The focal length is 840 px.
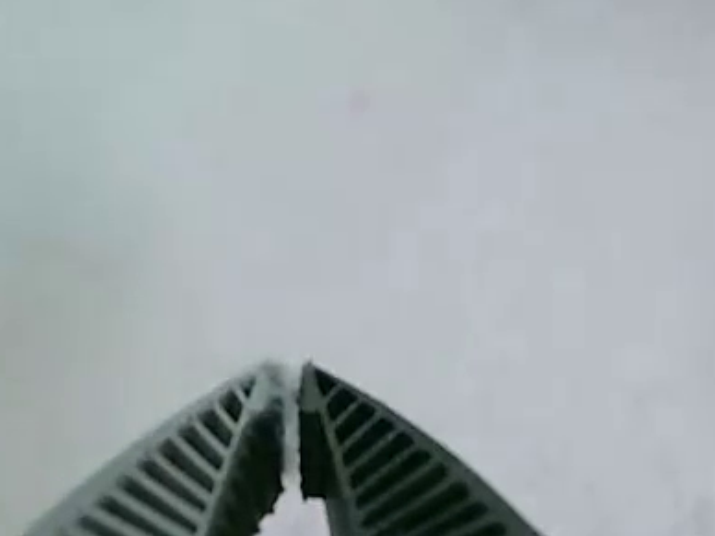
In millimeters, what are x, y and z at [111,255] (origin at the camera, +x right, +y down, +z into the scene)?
(-115, -6, 386)

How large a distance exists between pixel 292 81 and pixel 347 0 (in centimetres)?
5.9

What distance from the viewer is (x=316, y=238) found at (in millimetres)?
389

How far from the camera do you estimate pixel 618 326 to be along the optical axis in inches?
14.60

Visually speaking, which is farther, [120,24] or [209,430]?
[120,24]

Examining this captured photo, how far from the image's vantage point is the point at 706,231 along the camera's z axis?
0.388 metres

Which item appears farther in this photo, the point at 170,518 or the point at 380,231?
the point at 380,231

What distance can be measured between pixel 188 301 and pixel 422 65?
170 millimetres

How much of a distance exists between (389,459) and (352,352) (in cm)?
25.4

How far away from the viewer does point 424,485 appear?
0.108 meters

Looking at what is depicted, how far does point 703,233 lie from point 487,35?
14.4 cm

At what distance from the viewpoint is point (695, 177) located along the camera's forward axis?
39.9 cm

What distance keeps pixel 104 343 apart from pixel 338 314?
105 millimetres

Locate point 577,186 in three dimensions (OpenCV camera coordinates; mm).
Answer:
(103, -38, 398)

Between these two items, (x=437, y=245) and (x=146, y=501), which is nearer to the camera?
(x=146, y=501)

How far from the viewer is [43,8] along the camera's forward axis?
0.444 meters

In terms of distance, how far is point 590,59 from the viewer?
427 mm

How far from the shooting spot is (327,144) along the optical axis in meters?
0.409

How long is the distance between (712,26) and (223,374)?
0.301 m

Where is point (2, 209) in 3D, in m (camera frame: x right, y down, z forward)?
(-0.171, -0.028, 0.395)

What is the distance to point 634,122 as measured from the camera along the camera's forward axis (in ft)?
1.350
